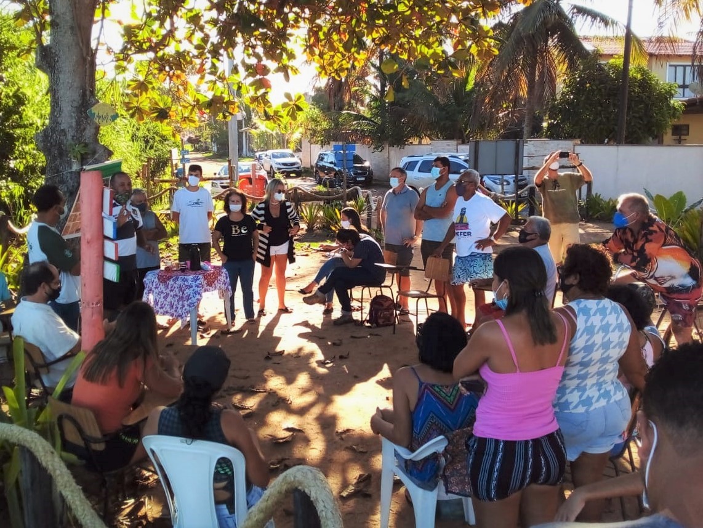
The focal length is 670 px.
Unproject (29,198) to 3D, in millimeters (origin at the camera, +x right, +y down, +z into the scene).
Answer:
(-5851, -1187, 12195)

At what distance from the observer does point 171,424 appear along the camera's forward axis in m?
2.88

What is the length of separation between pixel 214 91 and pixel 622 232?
14.6 feet

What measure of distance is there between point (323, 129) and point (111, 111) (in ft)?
104

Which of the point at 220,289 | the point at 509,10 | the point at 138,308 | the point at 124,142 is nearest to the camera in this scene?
the point at 138,308

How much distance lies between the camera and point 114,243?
3.84 metres

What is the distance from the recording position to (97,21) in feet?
22.3

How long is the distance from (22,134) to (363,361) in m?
8.64

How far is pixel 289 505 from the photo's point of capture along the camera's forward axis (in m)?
3.91

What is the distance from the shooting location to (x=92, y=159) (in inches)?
227

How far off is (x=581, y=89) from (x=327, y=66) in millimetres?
16701

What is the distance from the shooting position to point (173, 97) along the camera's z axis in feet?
25.1

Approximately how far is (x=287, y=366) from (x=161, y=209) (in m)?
10.7

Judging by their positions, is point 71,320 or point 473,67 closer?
point 71,320

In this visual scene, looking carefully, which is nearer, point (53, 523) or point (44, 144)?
point (53, 523)

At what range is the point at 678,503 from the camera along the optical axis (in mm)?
1294

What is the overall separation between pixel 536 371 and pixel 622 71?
781 inches

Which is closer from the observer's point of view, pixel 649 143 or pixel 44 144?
pixel 44 144

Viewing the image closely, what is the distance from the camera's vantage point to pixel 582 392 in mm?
3068

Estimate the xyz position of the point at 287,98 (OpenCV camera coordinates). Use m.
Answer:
(-0.57, -1.49, 6.02)

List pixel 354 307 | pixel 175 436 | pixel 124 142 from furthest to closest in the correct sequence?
pixel 124 142
pixel 354 307
pixel 175 436

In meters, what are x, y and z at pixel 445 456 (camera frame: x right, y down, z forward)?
(0.45, 0.91, 3.17)

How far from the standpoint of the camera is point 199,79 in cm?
725
